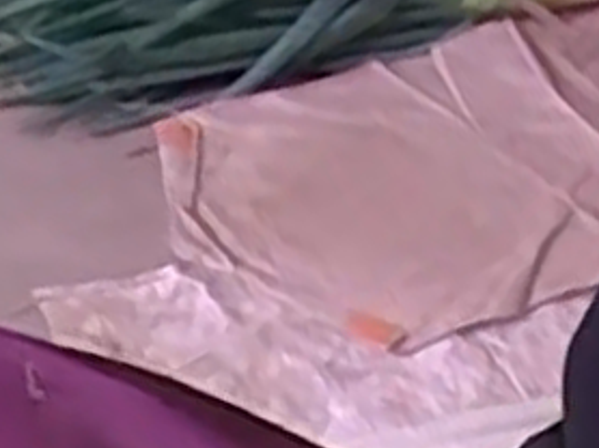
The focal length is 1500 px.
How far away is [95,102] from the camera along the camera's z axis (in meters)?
1.518

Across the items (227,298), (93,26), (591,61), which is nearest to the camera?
(227,298)

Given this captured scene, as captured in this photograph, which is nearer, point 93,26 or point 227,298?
point 227,298

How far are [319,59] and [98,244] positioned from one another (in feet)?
1.226

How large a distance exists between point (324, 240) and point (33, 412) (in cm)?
95.6

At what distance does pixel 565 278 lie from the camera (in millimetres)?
1307

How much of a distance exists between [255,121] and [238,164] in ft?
0.265

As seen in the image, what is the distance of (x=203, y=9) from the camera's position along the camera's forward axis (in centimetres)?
153.9

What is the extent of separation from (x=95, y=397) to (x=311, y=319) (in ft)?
2.673

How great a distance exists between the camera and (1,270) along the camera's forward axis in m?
1.356

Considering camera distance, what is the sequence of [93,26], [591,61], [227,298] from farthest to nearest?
[591,61] > [93,26] > [227,298]

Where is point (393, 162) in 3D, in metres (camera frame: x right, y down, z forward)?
(0.095, -0.062, 1.513)

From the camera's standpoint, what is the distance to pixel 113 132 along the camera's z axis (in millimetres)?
1510

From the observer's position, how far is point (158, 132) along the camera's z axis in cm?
149.7

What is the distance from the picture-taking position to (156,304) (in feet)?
4.077

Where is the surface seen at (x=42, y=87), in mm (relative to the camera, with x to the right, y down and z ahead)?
(-260, -138, 1513)

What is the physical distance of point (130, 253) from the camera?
1394 mm

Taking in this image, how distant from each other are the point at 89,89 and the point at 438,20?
0.436m

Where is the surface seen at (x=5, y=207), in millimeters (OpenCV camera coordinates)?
(-278, -16, 1427)

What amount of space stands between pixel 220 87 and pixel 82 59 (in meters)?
0.154

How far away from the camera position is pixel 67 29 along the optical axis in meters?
1.506
